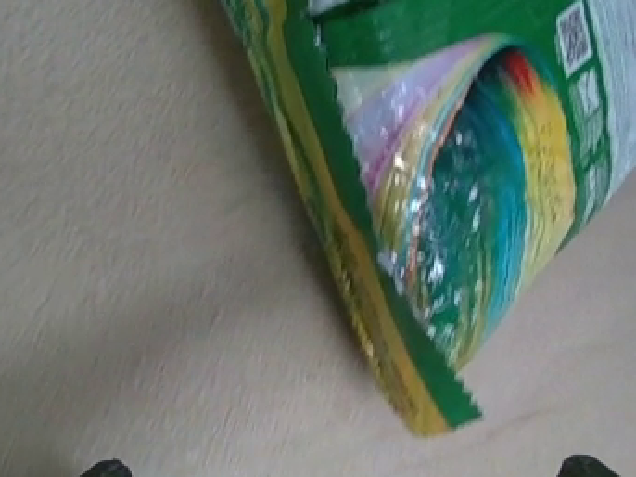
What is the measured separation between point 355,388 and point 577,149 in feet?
0.214

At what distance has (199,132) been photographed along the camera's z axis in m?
0.116

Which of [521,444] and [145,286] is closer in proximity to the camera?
[145,286]

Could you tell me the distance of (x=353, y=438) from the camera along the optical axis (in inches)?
5.42

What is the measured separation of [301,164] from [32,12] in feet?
0.142

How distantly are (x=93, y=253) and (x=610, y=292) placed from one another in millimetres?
157

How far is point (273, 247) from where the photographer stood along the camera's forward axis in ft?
0.412

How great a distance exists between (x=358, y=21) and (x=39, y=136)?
47 millimetres

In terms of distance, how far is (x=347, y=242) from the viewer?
0.379 ft

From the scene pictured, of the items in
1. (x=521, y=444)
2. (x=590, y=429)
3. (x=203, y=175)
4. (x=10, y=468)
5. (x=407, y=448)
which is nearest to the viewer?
(x=10, y=468)

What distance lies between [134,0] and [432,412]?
0.275 feet

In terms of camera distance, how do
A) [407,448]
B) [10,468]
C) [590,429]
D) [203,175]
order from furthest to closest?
[590,429] > [407,448] > [203,175] > [10,468]

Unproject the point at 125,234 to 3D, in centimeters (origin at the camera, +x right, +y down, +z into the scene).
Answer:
(-2.8, -0.1, 10.7)

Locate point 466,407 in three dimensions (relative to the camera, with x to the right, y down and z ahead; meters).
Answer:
(0.026, 0.030, 0.126)

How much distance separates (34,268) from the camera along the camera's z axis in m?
0.099

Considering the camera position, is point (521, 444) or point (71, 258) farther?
point (521, 444)

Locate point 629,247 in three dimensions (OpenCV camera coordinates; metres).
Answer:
(0.094, 0.003, 0.215)

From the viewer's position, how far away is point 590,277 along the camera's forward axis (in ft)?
0.653

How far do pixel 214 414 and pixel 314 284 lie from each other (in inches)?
1.17

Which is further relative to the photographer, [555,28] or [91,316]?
[555,28]

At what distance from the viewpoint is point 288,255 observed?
0.128m

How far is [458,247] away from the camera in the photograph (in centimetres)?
12.0

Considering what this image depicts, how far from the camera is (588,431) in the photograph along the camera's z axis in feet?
0.648
